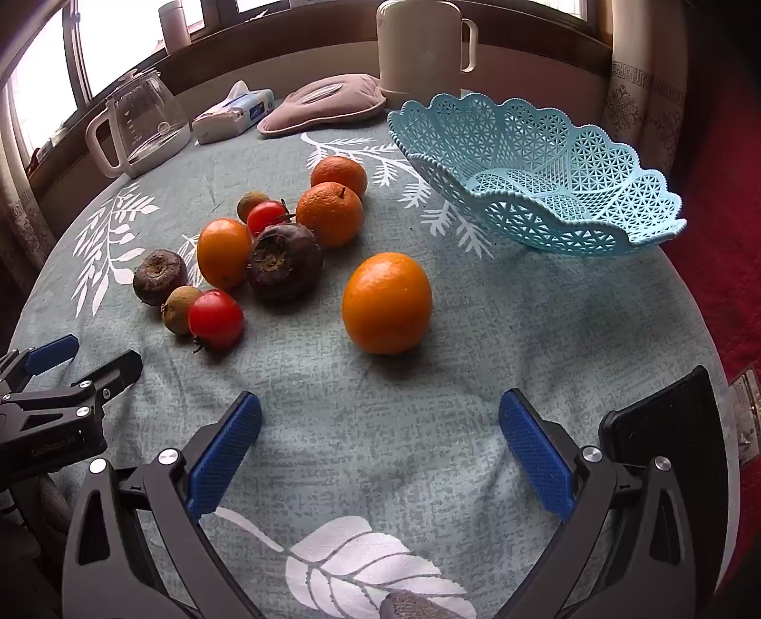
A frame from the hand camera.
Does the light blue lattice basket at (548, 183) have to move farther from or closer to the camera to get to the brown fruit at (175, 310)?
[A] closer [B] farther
[A] closer
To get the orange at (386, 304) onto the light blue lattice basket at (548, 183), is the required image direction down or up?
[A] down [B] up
[B] up
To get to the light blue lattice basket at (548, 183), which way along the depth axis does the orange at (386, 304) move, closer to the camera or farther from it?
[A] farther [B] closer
[A] farther
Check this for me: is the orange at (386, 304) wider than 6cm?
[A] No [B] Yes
[A] No
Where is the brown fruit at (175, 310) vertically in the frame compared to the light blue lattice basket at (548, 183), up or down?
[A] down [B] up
[A] down
